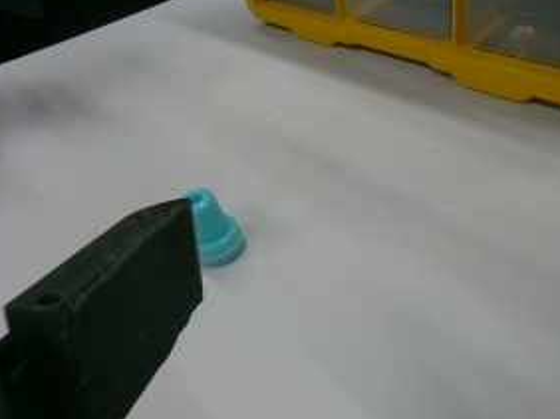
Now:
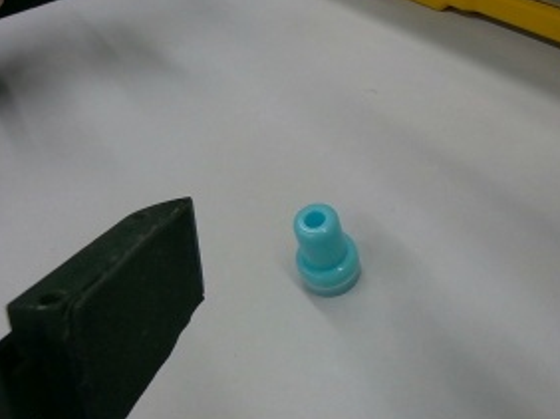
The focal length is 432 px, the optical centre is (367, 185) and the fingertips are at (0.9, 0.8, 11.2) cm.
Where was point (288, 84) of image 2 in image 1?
[200, 115]
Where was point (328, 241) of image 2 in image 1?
[208, 216]
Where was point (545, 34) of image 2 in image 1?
[407, 56]
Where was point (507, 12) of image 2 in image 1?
[378, 42]
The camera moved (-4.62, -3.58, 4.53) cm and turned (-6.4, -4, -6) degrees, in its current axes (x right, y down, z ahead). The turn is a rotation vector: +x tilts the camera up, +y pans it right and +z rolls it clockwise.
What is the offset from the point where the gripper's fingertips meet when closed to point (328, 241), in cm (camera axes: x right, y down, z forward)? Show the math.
In image 1: (208, 216)
Lens distortion: small
With the camera's turn undone = (208, 216) rotated by (6.4, 4, 6) degrees = (242, 153)
Disparity in y = 153 - 241 = -88 px
Pixels from centre = 153 - 185 = -32 px
Depth = (focal length * move down - pixels from centre * move ahead) / disparity = (432 * (-3.58) - (-32) * 4.53) / (-88) = (-1546.56 - (-144.96)) / (-88) = -1401.6 / (-88) = 15.9 cm
Right of the camera = (x - centre x) * depth / focal length = (328 - 367) * 15.9 / 432 = -1.4 cm
Down from the camera = (y - centre y) * depth / focal length = (241 - 185) * 15.9 / 432 = 2.1 cm
From the fingertips = (right, down, depth) - fingertips = (-1.4, 2.1, 15.9) - (0.9, 0.8, 11.2) = (-2.3, 1.3, 4.7) cm
Between the fingers? no
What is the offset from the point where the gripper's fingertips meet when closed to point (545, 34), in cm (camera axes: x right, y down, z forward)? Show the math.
In image 1: (407, 56)
Lens distortion: small
With the camera's turn undone = (407, 56) rotated by (6.4, 4, 6) degrees = (457, 7)
Disparity in x = 457 - 545 = -88 px
Pixels from centre = 457 - 367 = 90 px
Depth = (focal length * move right - pixels from centre * move ahead) / disparity = (432 * (-4.62) - 90 * 4.53) / (-88) = (-1995.84 - 407.7) / (-88) = -2403.54 / (-88) = 27.3 cm
Right of the camera = (x - centre x) * depth / focal length = (545 - 367) * 27.3 / 432 = 11.2 cm
Down from the camera = (y - centre y) * depth / focal length = (34 - 185) * 27.3 / 432 = -9.5 cm
From the fingertips = (right, down, depth) - fingertips = (11.2, -9.5, 27.3) - (0.9, 0.8, 11.2) = (10.3, -10.3, 16.1) cm
Between the fingers? no
